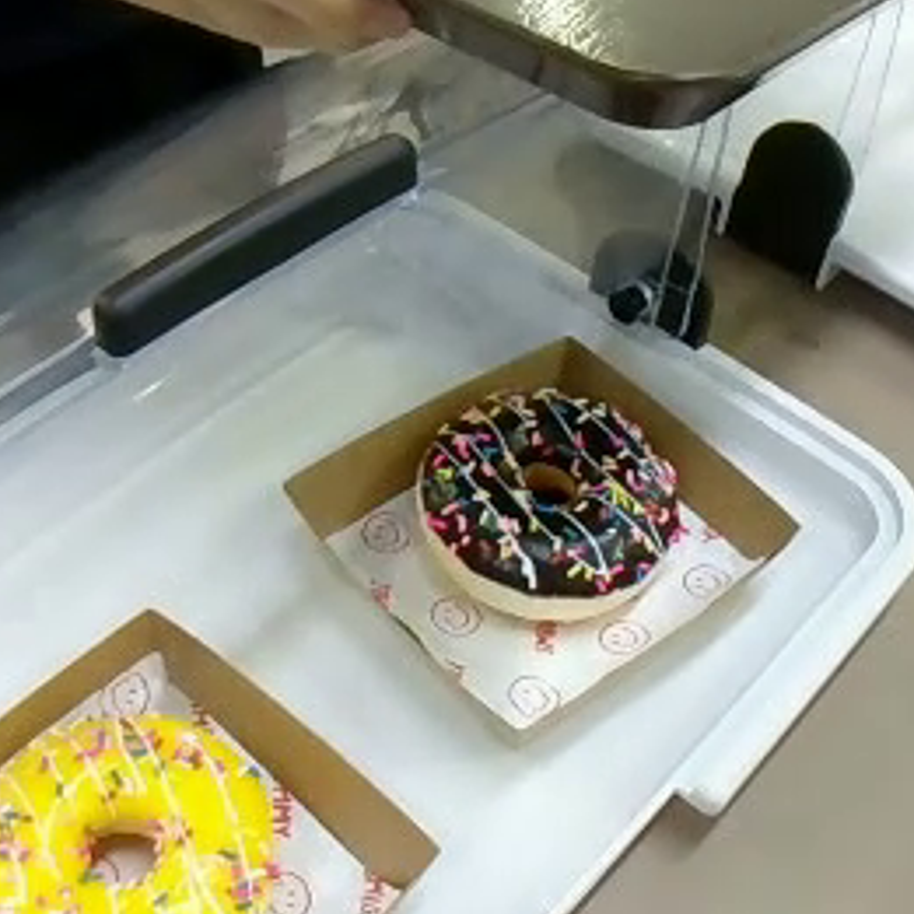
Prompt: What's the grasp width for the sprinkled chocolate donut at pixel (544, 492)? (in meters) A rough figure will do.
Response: 0.09 meters.

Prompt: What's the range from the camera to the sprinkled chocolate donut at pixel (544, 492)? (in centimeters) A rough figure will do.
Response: 45 centimeters.

